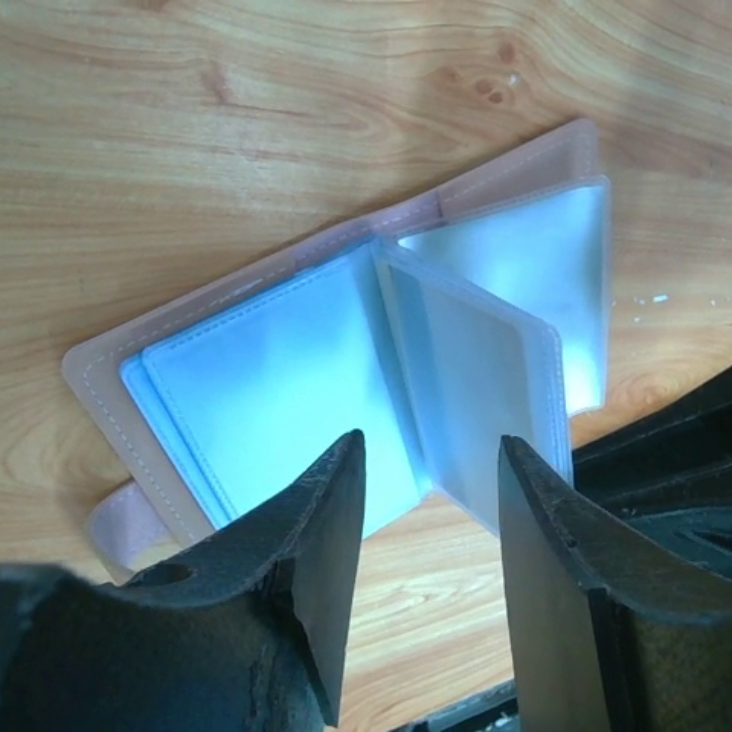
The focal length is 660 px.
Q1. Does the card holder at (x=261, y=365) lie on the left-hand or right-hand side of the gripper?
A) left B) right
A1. A

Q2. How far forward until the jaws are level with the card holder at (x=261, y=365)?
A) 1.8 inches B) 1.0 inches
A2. B

